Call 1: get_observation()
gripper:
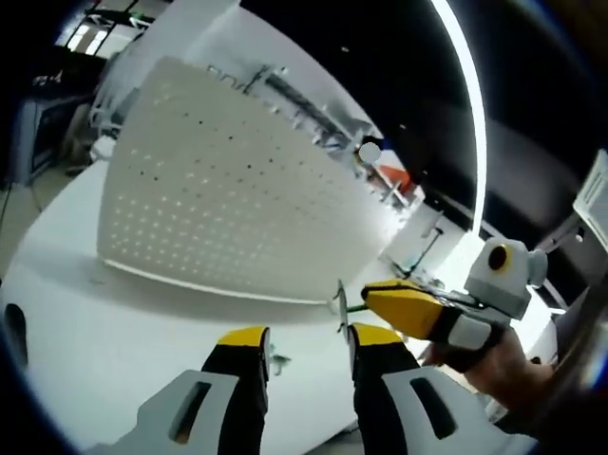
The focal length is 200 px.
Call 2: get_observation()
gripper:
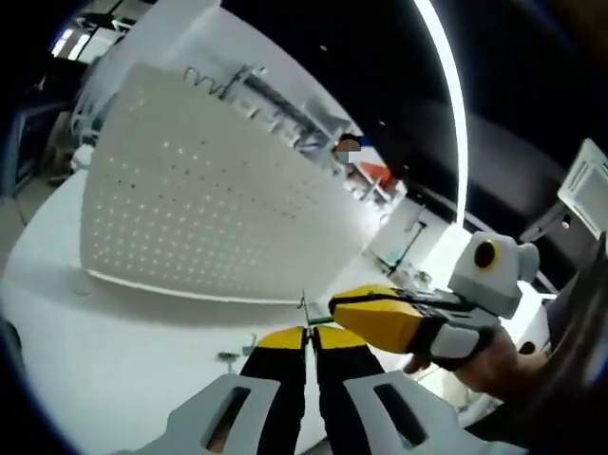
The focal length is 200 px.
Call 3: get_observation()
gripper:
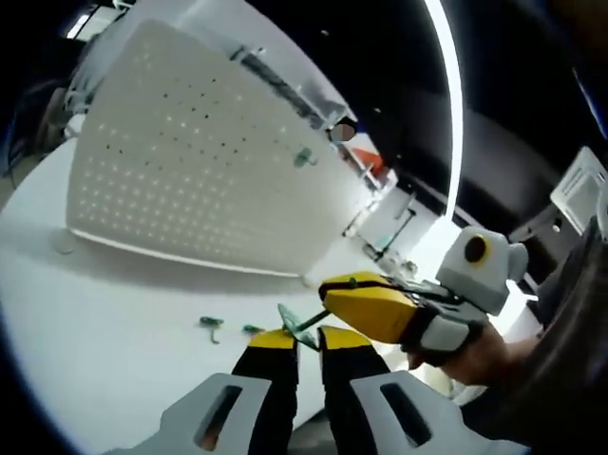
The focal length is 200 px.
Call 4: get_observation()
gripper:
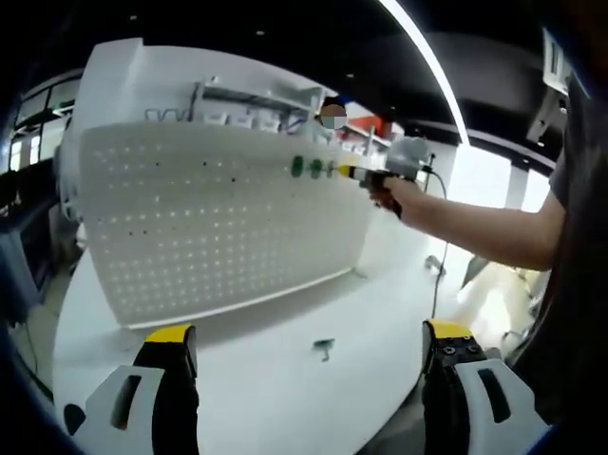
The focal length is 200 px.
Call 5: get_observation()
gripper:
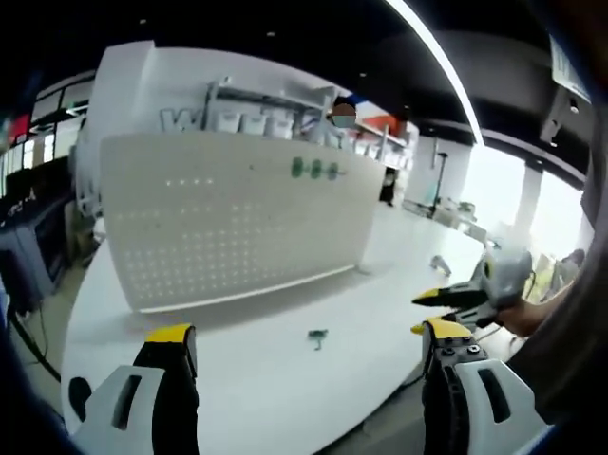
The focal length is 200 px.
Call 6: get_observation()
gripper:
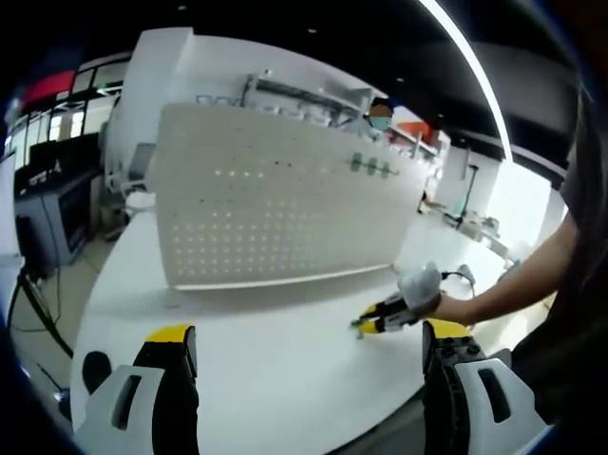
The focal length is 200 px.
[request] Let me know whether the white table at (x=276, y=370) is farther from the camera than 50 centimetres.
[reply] nope
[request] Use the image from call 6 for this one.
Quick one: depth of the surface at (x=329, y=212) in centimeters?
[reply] The surface at (x=329, y=212) sits about 45.5 centimetres away.
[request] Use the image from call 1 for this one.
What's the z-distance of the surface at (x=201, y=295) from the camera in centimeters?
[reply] The camera is 37.6 centimetres from the surface at (x=201, y=295).
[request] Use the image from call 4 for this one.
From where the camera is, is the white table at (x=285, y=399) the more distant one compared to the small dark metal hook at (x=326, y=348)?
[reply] nope
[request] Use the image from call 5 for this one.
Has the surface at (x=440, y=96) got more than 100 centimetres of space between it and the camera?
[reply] yep
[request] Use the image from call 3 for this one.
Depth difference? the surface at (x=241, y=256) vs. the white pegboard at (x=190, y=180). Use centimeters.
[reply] Approximately 18.2 centimetres.
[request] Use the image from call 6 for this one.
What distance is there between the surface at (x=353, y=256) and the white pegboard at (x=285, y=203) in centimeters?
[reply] approx 27.1 centimetres
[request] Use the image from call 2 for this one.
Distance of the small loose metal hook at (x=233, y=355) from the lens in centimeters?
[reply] Approximately 31.0 centimetres.
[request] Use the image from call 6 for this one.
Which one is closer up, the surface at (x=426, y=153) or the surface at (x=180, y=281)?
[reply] That's the surface at (x=180, y=281).
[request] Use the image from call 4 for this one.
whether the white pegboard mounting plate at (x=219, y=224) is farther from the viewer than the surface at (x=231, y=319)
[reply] nope
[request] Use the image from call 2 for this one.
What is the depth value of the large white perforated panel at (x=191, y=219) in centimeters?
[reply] 29.8 centimetres, roughly.
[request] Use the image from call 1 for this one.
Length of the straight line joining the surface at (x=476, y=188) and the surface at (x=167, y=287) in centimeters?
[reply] I get 435.0 centimetres.
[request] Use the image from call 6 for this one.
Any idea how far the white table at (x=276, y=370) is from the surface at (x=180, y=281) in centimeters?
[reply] I'd say 26.9 centimetres.
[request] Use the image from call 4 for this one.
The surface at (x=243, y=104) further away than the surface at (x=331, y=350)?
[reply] yep
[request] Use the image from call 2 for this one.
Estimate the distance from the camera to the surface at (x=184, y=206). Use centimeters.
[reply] About 28.1 centimetres.
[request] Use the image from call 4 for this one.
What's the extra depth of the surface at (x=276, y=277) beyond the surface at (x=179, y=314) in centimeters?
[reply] by 13.4 centimetres
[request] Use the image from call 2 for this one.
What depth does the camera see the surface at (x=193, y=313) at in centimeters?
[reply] It's about 34.6 centimetres away.
